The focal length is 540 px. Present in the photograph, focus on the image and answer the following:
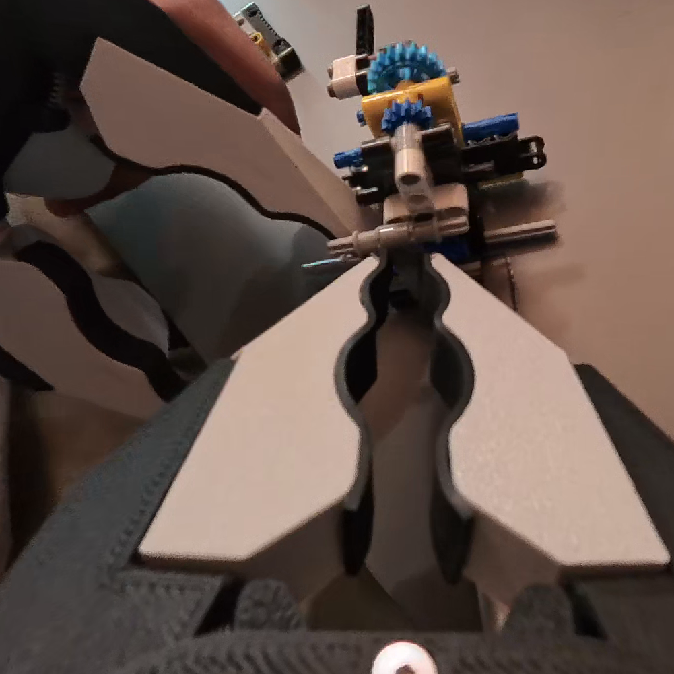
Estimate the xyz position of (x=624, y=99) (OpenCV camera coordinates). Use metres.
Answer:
(0.101, -0.083, 0.173)

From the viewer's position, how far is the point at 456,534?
0.248 ft

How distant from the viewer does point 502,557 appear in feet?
0.225

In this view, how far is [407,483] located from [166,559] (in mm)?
98

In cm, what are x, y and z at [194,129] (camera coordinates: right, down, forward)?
(-3.6, -5.4, 14.4)

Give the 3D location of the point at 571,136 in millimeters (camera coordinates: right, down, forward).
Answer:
(83, -70, 176)

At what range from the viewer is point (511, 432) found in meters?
0.079

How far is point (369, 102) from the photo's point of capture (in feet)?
0.465

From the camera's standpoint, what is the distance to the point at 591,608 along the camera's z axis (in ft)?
0.193

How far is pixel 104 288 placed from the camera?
0.199 meters

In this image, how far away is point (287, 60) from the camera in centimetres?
24.4

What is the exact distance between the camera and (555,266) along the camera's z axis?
162 mm

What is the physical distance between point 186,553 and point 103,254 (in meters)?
0.212

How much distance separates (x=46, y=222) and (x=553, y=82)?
235 mm

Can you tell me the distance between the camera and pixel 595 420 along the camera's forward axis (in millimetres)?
79
